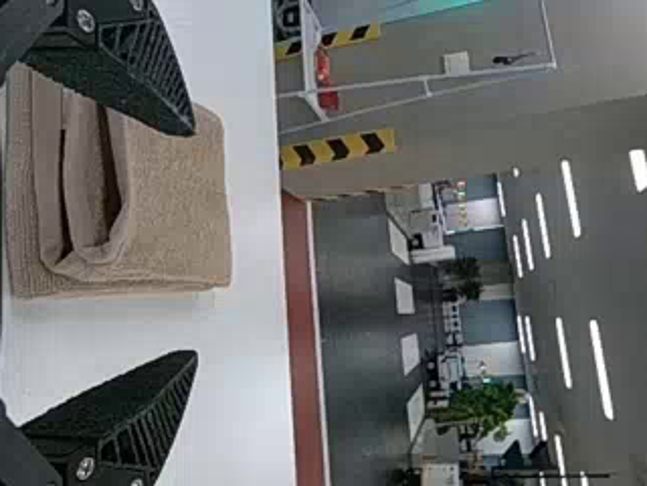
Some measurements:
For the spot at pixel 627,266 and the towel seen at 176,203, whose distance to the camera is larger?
The spot at pixel 627,266 sits farther back.
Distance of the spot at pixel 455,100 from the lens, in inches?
Close to 84.4 inches.
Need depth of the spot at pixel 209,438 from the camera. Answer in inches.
Its depth is about 17.8 inches.
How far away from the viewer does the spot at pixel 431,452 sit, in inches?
The depth is 278.1 inches.
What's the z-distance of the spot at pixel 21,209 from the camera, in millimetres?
Estimated at 282 millimetres.
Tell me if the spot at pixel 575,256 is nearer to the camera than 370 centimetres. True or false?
false
